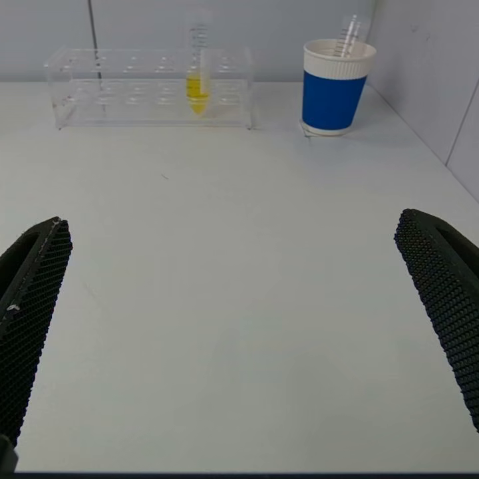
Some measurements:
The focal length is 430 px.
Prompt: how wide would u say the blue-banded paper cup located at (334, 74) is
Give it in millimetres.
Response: 62

